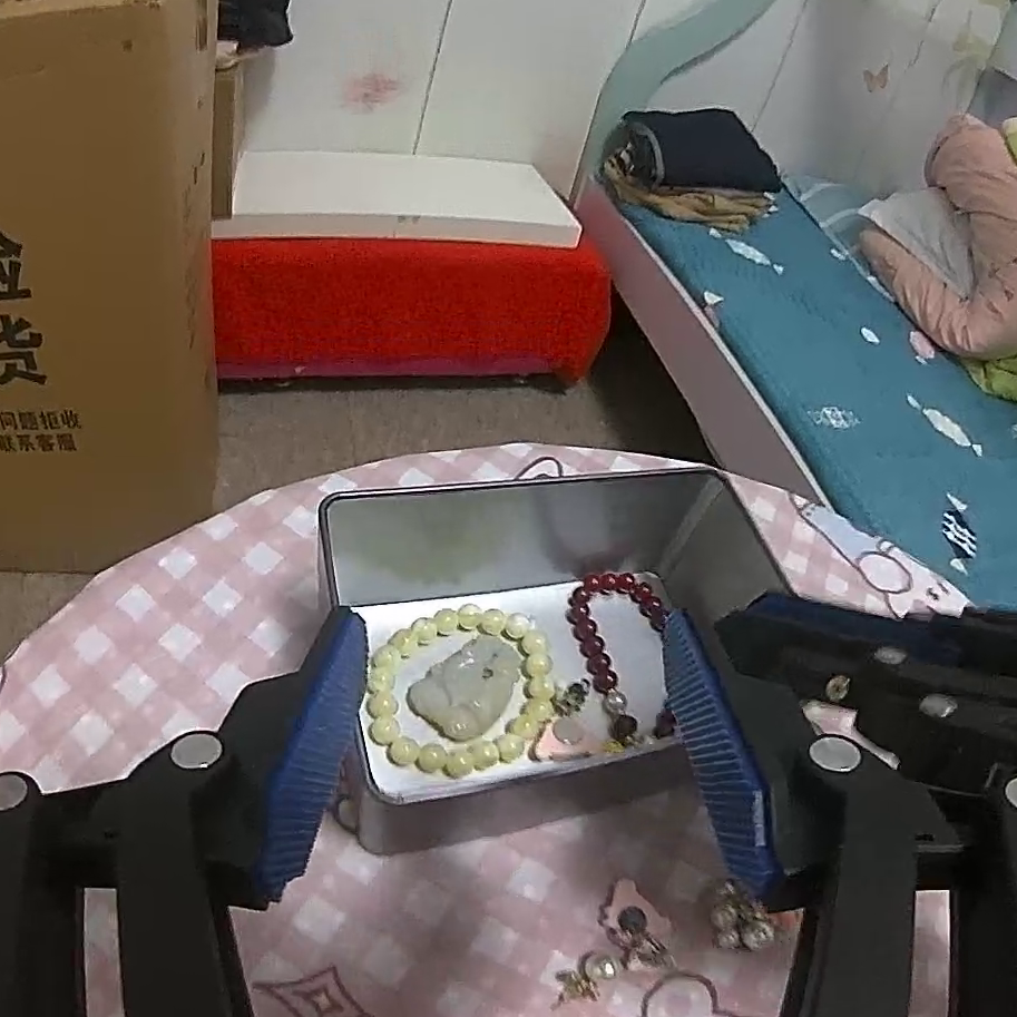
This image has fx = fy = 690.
**If the photo is rotated 90 degrees clockwise, which ends up farther left: the pale carved pendant at x=463, y=687 or the pearl earring at x=590, y=983?**
the pearl earring

**If you crop this photo a little at a time from the bottom edge, which of the pale carved pendant at x=463, y=687 or the pearl earring at x=590, y=983 gets cut off first?**
the pearl earring

